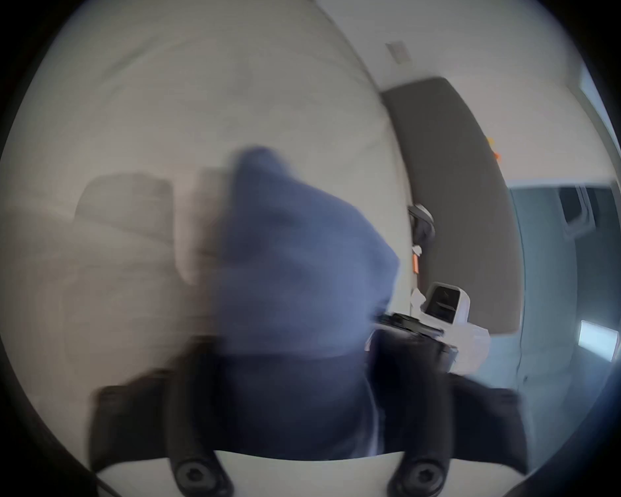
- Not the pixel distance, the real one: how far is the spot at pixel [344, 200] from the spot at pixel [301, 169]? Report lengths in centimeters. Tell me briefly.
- approx 7.4 cm
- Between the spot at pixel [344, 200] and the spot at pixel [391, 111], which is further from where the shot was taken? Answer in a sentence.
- The spot at pixel [391, 111] is deeper.
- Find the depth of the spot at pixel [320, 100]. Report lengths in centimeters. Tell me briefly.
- 19.5 cm or so.
